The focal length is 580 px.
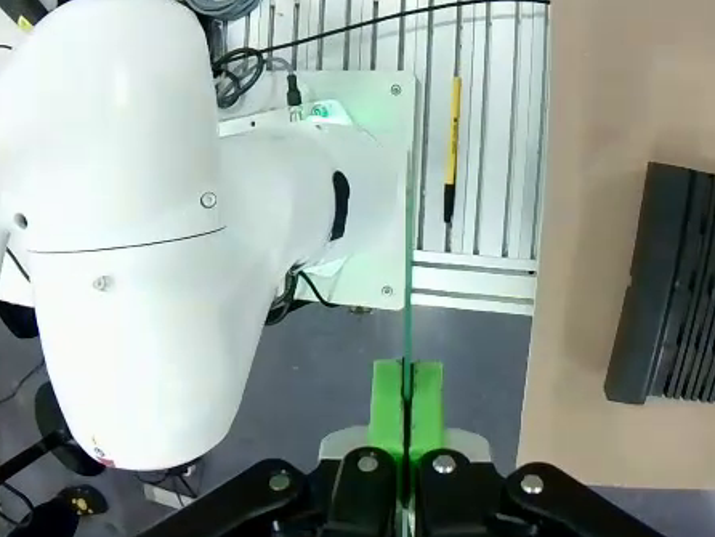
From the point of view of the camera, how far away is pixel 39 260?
0.256 metres

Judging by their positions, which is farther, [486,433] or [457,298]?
[486,433]

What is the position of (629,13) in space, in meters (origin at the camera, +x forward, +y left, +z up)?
(0.375, -0.207, 0.195)

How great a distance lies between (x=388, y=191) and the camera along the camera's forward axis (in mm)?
583

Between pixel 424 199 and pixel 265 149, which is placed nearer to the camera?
pixel 265 149

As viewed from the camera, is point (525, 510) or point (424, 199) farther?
point (424, 199)

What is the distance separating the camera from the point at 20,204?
242 mm

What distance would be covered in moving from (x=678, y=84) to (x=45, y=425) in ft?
6.886

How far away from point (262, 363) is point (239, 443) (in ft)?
0.955

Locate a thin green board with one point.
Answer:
(409, 273)

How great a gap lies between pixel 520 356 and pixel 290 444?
0.703 metres

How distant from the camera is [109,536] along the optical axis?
196.6cm

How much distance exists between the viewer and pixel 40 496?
1.981 m

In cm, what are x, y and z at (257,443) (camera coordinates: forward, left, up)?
(163.5, 30.0, -51.9)

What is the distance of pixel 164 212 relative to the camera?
0.260m

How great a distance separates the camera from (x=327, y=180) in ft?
1.446

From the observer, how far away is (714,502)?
1.285m

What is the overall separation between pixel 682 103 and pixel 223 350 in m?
0.371
